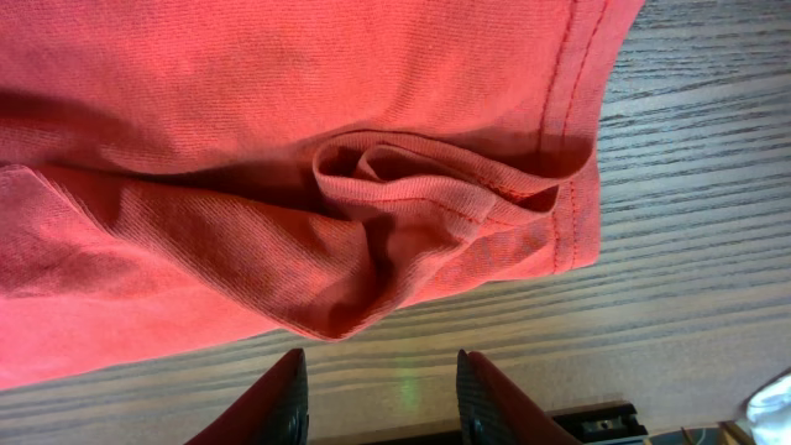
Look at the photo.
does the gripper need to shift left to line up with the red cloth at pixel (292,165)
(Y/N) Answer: Y
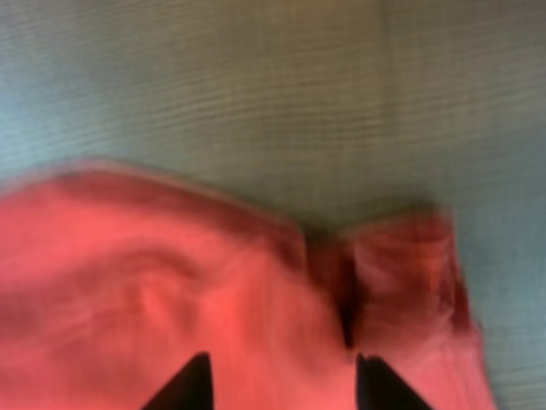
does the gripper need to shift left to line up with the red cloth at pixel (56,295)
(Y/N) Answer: Y
